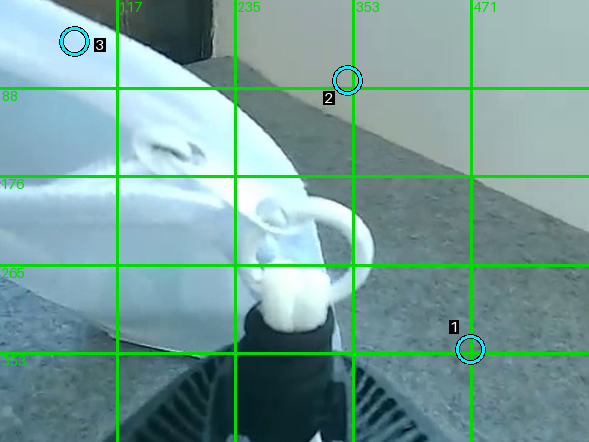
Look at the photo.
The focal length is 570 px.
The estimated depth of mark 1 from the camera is 12.2 inches.
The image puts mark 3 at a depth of 4.2 inches.
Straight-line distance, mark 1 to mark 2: 13.0 inches.
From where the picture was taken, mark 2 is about 22.1 inches away.
